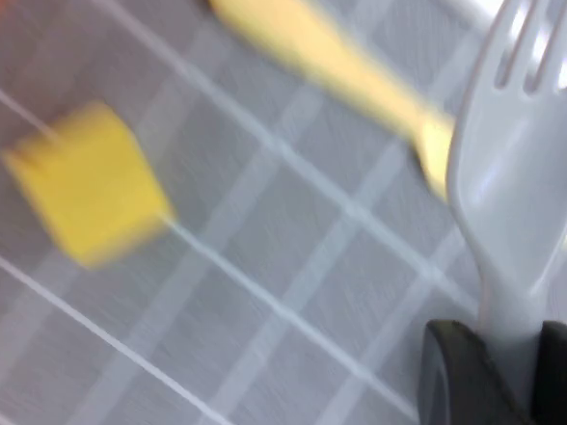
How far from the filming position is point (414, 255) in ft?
0.902

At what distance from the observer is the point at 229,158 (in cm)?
27.4

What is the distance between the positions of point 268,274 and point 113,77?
116mm

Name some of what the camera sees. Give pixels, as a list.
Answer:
- fork (515, 173)

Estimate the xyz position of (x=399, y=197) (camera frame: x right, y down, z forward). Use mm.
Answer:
(55, -7, 277)

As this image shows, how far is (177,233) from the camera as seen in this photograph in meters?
0.269

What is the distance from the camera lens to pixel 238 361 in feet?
0.876

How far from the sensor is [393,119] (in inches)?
10.97

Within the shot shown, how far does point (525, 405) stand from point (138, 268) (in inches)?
7.59

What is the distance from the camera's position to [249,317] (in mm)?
269

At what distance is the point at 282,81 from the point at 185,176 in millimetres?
64

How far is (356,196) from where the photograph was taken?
0.907 ft

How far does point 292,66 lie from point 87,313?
149mm

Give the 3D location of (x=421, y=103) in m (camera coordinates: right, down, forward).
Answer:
(0.066, -0.052, 0.280)

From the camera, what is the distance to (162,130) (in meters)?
0.271
